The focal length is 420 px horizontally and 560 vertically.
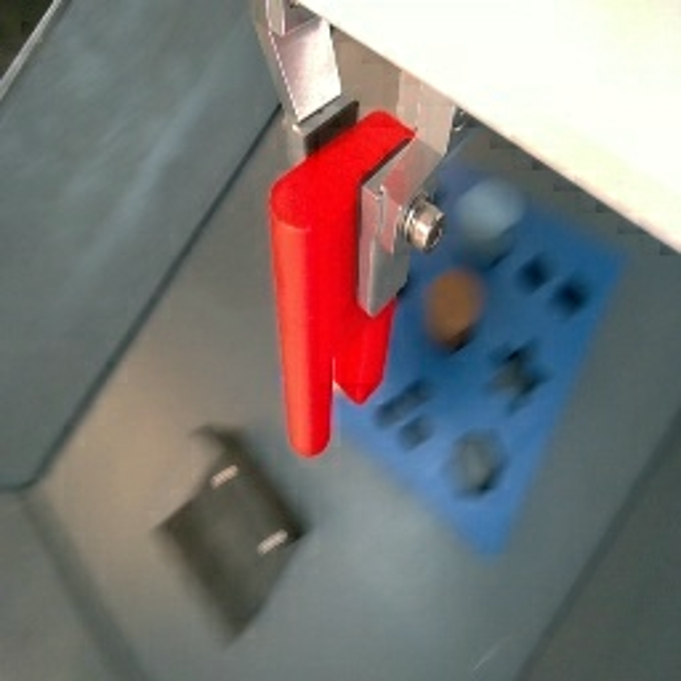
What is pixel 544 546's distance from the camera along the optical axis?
382mm

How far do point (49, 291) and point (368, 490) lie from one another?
0.396m

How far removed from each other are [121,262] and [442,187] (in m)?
0.370

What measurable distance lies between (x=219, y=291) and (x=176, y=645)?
29.8 cm

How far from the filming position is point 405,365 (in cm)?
38.6

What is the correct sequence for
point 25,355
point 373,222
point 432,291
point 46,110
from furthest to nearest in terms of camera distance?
point 25,355, point 46,110, point 432,291, point 373,222

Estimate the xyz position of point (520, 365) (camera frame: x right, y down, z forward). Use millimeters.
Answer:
(170, 17, 375)

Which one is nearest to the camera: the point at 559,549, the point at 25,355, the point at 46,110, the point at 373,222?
the point at 373,222

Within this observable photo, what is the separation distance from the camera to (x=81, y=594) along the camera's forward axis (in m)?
0.472

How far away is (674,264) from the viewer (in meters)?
0.392

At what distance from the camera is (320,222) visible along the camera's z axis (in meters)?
0.114

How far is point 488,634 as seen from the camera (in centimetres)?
38.1

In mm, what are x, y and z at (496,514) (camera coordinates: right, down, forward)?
(138, 111, 350)

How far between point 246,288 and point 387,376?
0.197m

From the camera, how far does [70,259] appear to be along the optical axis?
0.470m

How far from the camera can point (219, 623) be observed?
1.312 feet

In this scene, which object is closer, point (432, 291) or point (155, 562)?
point (432, 291)

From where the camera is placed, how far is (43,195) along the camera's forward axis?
44.9 centimetres

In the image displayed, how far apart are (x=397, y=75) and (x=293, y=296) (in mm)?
440

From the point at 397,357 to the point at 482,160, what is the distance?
198 mm

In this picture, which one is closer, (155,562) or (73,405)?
(155,562)

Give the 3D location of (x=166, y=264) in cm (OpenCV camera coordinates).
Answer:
(-20.4, -7.0, 50.7)

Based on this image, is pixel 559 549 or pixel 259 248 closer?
pixel 559 549
